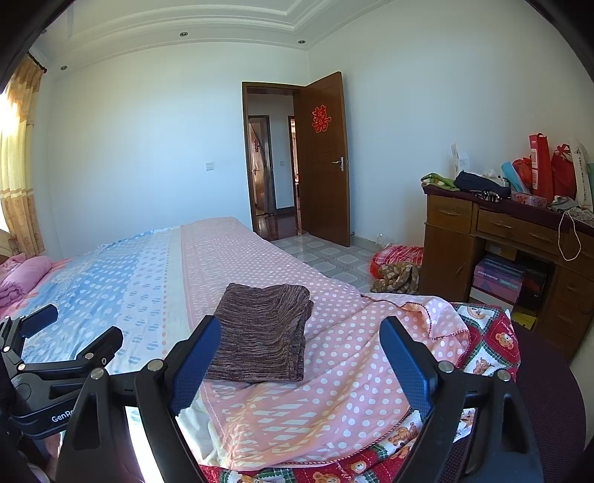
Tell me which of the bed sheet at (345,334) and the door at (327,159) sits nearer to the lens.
I'd say the bed sheet.
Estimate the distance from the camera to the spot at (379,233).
Estimated at 2.27 m.
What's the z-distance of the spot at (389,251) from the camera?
1.89 m from the camera.
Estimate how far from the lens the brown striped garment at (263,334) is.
Its depth is about 0.41 m.
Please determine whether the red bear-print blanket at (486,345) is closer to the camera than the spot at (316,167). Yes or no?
yes
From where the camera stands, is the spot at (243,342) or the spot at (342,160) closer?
the spot at (243,342)
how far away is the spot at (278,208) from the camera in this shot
Around 4.61 m.
